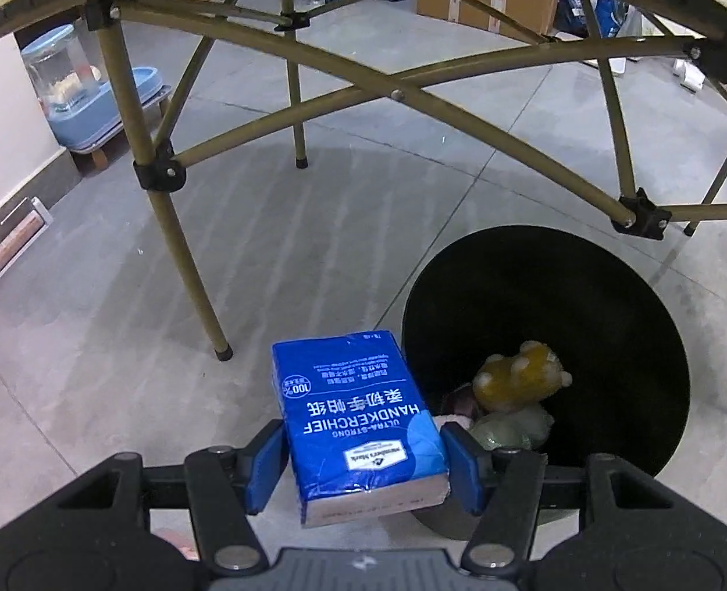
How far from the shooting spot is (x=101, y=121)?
80.2 centimetres

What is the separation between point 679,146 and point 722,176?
48.9cm

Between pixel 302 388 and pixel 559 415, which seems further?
pixel 559 415

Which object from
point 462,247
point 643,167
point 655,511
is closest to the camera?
point 655,511

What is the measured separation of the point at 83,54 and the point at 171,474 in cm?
103.2

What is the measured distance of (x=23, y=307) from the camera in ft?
2.030

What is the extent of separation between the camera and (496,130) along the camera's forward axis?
10.03 inches

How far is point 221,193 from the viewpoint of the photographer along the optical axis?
0.773 m

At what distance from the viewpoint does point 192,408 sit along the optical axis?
51.8 cm

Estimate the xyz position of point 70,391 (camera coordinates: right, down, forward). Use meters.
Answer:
(-0.434, 0.134, 0.525)

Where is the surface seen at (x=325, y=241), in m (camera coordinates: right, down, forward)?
(-0.060, -0.087, 0.691)

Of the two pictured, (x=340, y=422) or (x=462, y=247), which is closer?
(x=340, y=422)

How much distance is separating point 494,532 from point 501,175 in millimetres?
833

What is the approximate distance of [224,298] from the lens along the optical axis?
0.623 meters

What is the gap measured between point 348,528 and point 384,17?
1.706m

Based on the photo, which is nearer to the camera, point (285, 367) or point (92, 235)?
point (285, 367)

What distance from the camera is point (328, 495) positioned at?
0.380 ft

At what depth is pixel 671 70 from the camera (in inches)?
55.95

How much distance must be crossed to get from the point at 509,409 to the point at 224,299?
0.424 metres

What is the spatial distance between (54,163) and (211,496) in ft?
3.271

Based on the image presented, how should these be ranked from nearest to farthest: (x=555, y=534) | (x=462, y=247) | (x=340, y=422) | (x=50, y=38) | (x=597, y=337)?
(x=340, y=422), (x=462, y=247), (x=597, y=337), (x=555, y=534), (x=50, y=38)

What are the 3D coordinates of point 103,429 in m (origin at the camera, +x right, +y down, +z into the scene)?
(-0.354, 0.176, 0.494)

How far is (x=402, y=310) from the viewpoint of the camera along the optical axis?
610mm
